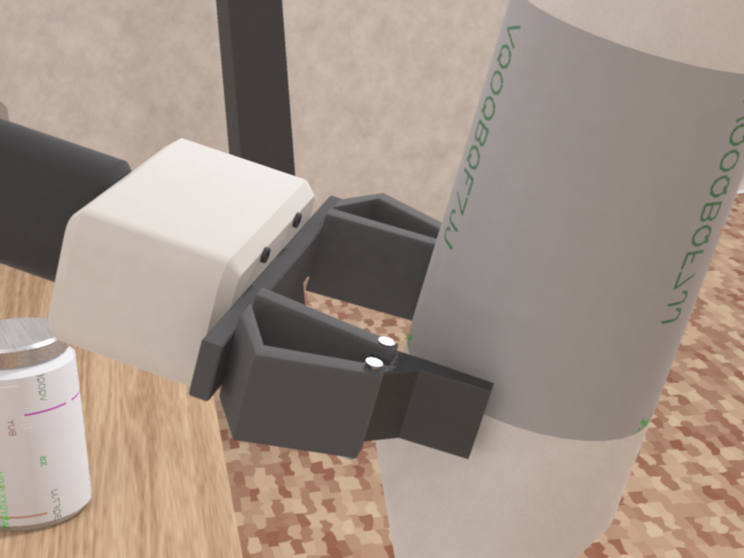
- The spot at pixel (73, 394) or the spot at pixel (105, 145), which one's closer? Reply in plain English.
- Between the spot at pixel (105, 145) and the spot at pixel (73, 394), the one that comes first in depth is the spot at pixel (73, 394).
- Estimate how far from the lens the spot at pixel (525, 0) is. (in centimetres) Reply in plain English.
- The spot at pixel (525, 0) has a depth from the camera of 42.0 cm.
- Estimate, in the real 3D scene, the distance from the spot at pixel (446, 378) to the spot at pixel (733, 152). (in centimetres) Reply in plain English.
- The straight-line distance between the spot at pixel (446, 378) and the spot at pixel (733, 152) is 9.7 cm.
